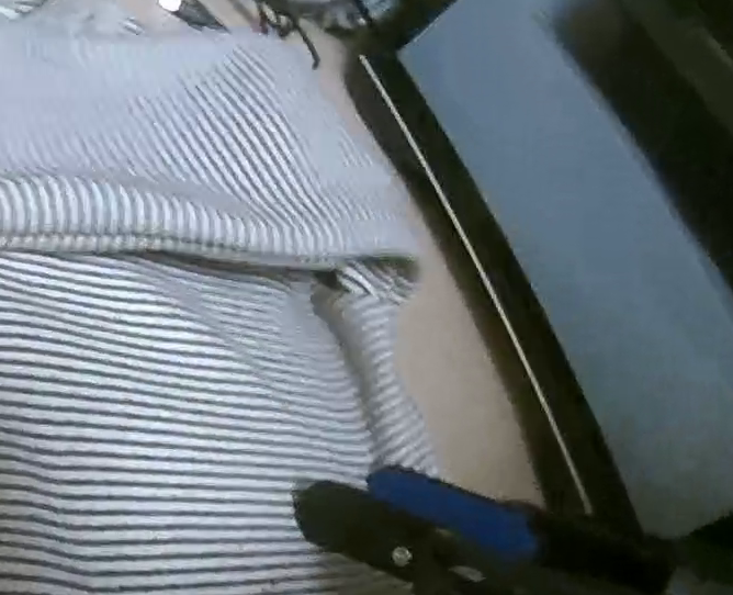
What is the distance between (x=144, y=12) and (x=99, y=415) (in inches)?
9.32

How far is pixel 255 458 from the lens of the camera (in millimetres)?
230

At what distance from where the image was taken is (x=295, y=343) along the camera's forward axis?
27.5 centimetres

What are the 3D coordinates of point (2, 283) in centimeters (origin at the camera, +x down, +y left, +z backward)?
(-0.6, 9.2, -19.8)

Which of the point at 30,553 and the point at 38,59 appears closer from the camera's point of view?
the point at 30,553

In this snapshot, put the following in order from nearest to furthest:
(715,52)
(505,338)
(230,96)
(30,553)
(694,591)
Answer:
(30,553), (694,591), (230,96), (715,52), (505,338)

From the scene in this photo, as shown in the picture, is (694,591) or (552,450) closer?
(694,591)

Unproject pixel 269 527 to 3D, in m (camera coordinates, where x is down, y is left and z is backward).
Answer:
(0.062, 0.026, -0.219)

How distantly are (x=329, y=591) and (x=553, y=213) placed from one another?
9.88 inches

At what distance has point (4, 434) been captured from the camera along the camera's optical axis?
173 mm

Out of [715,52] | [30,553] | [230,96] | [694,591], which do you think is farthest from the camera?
[715,52]

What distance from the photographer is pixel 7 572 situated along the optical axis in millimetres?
151

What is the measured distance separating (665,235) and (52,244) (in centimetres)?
27.9

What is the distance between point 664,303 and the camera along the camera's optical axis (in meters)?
0.368

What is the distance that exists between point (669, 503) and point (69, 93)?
29.1 centimetres

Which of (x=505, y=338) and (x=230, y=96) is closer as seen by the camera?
(x=230, y=96)

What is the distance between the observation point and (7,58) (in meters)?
0.230

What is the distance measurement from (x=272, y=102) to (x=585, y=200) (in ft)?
0.573

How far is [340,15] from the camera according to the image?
0.524m

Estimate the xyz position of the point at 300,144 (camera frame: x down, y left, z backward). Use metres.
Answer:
(-0.057, 0.023, -0.306)

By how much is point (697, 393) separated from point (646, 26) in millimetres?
191

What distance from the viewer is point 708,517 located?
0.334 m

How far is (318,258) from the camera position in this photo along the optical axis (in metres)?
0.277
